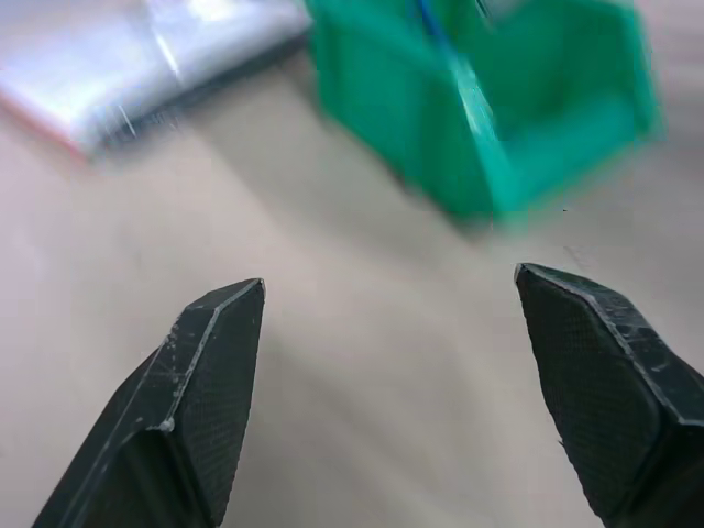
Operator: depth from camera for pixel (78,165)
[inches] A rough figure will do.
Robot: About 9 inches.
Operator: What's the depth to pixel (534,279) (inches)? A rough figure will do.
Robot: About 4 inches from the camera.
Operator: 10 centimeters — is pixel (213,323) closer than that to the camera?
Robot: yes
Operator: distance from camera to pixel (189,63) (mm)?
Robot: 238 millimeters, roughly.
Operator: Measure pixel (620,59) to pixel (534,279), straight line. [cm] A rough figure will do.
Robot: About 17 centimeters apart.
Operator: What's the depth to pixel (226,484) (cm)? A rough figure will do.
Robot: I'd say 7 centimeters.
